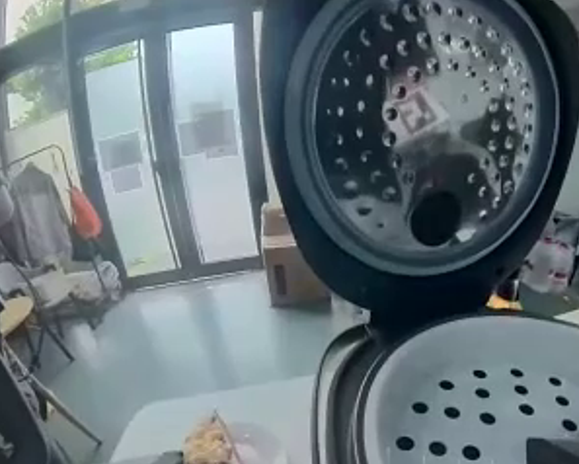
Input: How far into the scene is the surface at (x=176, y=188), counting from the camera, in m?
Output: approximately 2.862 metres
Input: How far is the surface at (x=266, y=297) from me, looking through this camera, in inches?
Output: approximately 96.6 inches
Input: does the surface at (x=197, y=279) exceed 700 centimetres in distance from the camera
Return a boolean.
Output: false
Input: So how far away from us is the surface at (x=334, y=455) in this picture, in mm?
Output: approximately 123 millimetres
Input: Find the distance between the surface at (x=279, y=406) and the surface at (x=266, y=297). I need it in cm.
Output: approximately 210.2 centimetres
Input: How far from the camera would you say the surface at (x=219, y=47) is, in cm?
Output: approximately 262.3 centimetres
